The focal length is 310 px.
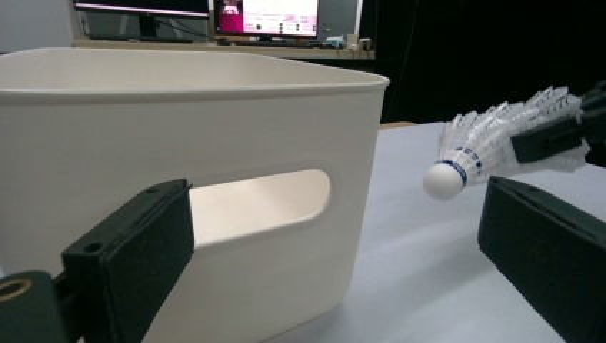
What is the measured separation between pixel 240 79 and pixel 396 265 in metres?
0.25

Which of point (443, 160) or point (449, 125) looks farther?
point (449, 125)

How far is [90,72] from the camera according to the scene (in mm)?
288

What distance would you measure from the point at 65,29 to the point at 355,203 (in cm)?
139.0

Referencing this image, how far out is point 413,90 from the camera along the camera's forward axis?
143.6 centimetres

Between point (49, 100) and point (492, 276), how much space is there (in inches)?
11.45

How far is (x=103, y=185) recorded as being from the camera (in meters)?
0.10

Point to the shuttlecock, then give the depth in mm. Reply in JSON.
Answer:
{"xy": [492, 143], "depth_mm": 230}

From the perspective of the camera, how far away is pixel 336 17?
8.943 ft

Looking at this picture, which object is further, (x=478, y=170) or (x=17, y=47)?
(x=17, y=47)

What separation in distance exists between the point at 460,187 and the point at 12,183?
232 millimetres

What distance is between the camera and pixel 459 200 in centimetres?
36.6

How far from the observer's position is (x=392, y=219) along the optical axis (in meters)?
0.32

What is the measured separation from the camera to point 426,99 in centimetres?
138.0

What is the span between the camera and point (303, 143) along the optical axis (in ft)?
0.45

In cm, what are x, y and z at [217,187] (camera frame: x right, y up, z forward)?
(-9.9, -1.9, 35.8)

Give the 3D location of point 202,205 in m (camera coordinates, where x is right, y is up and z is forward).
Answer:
(-0.104, -0.034, 0.319)

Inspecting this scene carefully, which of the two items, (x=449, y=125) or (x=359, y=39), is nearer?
(x=449, y=125)
